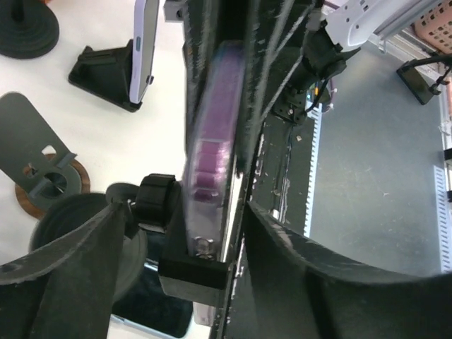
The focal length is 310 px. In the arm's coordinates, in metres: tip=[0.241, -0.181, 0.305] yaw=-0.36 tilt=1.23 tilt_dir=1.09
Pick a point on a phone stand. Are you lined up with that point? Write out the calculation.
Phone stand: pixel (16, 25)
Spot straight below the gripper: (182, 208)
Gap right in the image ≈ -0.169 m
Gap up in the image ≈ 0.318 m
Image right, in the arm's axes = (cos(yaw), sin(yaw)) = (cos(-0.36), sin(-0.36)) = (0.936, -0.352)
Image up, in the arm's axes = (-sin(yaw), cos(yaw)) = (0.352, 0.936)
Move = gap right × image right + gap up × image up = -0.169 × (0.936, -0.352) + 0.318 × (0.352, 0.936) = (-0.046, 0.357) m
Goal = tip + move = (0.241, -0.181) + (-0.046, 0.357) = (0.195, 0.176) m
Distance to move = √((-0.046)² + 0.357²) = 0.360 m
Lined up (within 0.02 m)? 0.360 ≥ 0.02, so no
